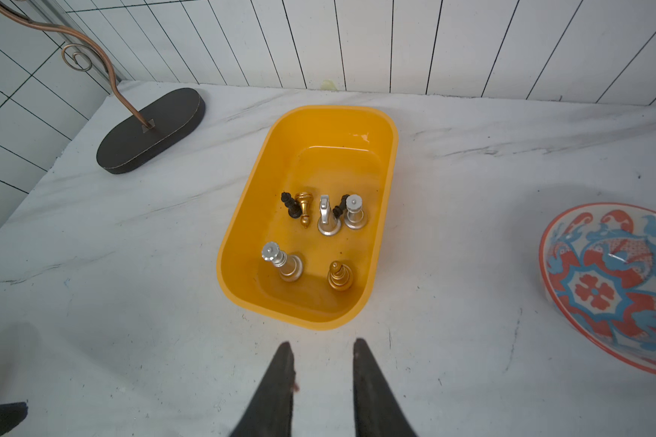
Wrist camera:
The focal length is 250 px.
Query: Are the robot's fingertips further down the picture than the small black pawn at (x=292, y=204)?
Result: yes
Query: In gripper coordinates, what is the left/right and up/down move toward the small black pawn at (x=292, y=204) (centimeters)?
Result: left: 3.9 centimeters; down: 4.9 centimeters
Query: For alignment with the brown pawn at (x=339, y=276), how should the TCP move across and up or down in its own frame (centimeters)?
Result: right: 1.8 centimeters; down: 8.5 centimeters
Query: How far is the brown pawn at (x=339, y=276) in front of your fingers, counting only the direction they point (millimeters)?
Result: around 143 millimeters
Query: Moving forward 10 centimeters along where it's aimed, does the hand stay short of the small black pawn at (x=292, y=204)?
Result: yes
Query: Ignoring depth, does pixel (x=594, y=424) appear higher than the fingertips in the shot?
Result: no
